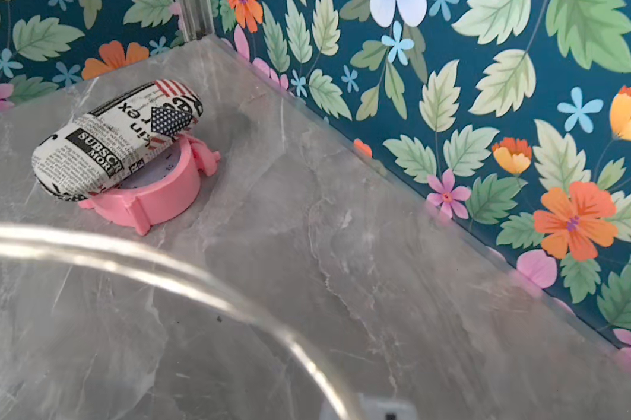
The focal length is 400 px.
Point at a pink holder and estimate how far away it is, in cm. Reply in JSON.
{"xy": [139, 209], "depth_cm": 37.5}
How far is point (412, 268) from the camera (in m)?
0.414
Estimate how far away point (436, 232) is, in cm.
44.2
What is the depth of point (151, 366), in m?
0.327
